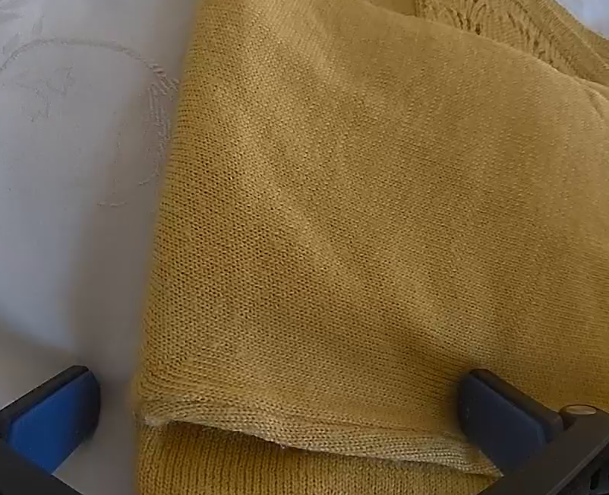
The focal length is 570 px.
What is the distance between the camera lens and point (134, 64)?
0.488 ft

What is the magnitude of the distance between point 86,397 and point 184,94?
77 mm

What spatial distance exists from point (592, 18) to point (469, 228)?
0.421ft

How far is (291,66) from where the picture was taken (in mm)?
146

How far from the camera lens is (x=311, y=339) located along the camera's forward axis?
12.5cm

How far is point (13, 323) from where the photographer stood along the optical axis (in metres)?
0.118

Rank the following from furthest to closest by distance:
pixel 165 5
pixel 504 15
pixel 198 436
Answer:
pixel 504 15 → pixel 165 5 → pixel 198 436

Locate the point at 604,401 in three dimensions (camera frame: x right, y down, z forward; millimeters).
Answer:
(80, 40, 131)

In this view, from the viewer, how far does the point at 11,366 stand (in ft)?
0.374

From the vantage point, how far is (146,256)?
12.9 centimetres

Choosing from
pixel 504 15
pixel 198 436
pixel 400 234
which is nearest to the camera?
pixel 198 436

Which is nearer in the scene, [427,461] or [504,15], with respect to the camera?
[427,461]

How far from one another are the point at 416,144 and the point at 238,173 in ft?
0.167

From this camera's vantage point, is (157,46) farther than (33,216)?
Yes

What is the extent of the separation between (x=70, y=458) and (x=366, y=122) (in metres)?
0.111

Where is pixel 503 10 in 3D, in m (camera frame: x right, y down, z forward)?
(0.072, -0.085, 0.182)

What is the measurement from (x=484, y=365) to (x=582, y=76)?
0.380 feet

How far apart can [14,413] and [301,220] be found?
7.6 cm

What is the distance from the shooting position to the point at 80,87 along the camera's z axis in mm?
143

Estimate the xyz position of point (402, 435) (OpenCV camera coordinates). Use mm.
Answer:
(23, 43, 124)

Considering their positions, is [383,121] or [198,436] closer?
[198,436]

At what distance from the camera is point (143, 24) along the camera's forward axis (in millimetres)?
154

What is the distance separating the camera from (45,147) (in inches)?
5.29
